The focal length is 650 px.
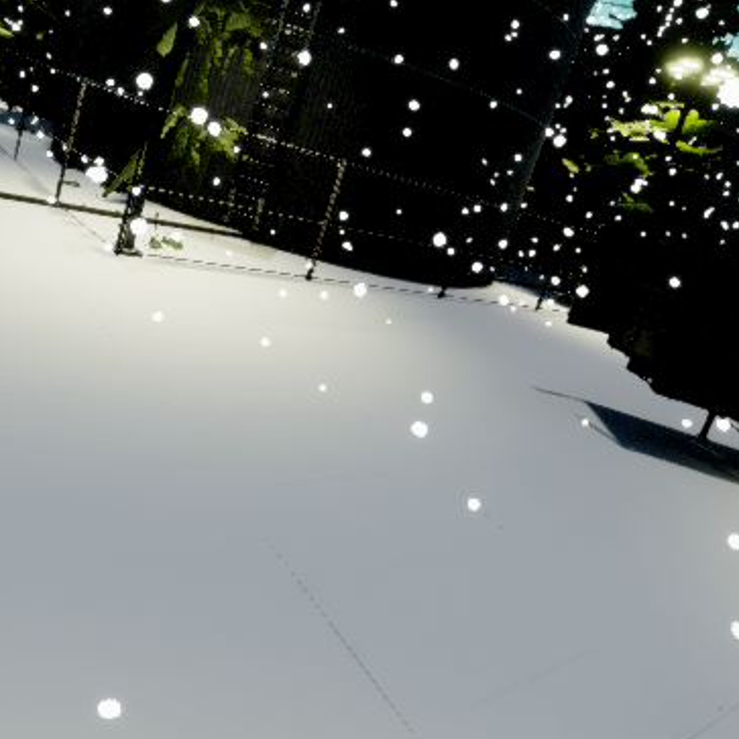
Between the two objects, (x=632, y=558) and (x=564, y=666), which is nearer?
(x=564, y=666)

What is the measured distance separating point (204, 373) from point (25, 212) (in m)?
7.62

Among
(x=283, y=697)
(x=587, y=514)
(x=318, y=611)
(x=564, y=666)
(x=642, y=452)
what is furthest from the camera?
(x=642, y=452)

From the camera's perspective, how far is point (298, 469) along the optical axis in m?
7.67

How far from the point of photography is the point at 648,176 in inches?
1052

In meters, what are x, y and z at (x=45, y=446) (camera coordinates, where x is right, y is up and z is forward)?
(-3.18, -0.72, 6.38)

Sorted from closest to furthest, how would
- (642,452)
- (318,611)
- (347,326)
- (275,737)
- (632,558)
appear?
(275,737) → (318,611) → (632,558) → (642,452) → (347,326)

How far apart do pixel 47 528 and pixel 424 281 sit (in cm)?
1654

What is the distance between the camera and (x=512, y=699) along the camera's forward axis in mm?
5602

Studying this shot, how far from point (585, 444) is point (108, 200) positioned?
13.1 meters

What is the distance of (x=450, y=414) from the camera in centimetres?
1098

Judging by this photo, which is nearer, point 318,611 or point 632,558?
point 318,611

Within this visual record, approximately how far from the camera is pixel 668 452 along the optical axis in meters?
12.9

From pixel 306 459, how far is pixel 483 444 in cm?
334

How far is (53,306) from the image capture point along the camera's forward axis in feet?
31.3

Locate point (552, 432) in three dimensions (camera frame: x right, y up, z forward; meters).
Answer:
(3.11, -0.97, 11.81)

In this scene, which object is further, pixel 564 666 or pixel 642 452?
pixel 642 452

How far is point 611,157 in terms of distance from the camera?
24903 mm

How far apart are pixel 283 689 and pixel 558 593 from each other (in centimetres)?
342

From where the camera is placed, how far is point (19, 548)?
510 centimetres

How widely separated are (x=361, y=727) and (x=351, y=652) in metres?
0.65

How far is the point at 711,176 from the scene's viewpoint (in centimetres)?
3108

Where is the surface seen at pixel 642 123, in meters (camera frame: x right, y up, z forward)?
(11.03, 10.08, 25.90)
